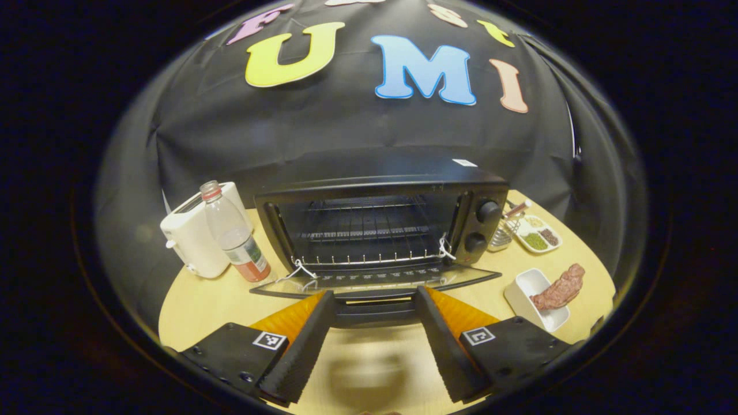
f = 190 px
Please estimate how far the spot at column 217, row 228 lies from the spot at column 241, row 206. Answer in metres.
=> 0.265
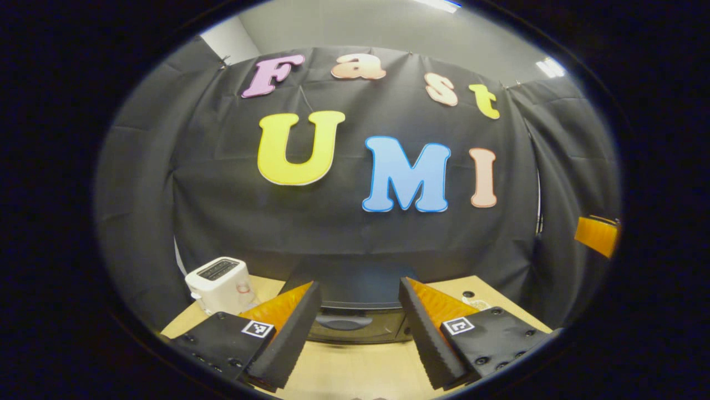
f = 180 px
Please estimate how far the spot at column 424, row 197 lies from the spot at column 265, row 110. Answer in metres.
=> 0.786
